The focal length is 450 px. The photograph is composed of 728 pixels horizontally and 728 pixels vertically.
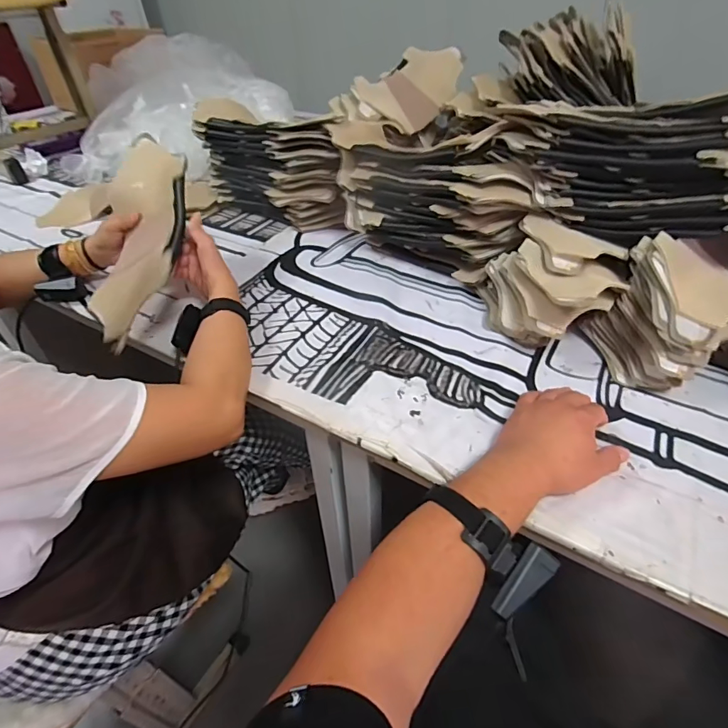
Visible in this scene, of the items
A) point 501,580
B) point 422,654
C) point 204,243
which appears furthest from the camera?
point 204,243

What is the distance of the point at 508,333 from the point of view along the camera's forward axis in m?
0.641

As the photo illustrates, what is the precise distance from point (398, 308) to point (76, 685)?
0.677 meters

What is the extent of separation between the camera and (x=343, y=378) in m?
0.588

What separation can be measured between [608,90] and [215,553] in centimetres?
109.9

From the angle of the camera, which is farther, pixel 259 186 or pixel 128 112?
pixel 128 112

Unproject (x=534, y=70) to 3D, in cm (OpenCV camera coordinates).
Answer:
(32.0, -55.2, 83.9)

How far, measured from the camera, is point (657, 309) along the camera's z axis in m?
0.536

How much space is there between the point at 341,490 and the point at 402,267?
1.366ft

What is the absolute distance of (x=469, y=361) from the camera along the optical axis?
0.617 meters

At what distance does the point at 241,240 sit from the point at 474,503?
28.07 inches

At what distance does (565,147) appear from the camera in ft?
1.922

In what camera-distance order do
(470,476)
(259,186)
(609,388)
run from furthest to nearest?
(259,186), (609,388), (470,476)

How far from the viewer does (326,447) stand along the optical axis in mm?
598

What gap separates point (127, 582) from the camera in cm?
59.4

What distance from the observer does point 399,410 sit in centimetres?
54.5

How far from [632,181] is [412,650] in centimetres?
60.2

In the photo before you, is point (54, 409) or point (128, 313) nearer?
point (54, 409)

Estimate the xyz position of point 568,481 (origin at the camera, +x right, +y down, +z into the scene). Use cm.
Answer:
(19.4, 11.2, 42.3)

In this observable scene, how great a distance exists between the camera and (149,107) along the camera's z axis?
1.176 meters

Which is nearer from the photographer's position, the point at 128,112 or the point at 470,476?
the point at 470,476

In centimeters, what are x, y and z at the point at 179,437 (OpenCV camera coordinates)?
(-19.7, 7.9, 47.6)

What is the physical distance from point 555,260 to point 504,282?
0.243 feet
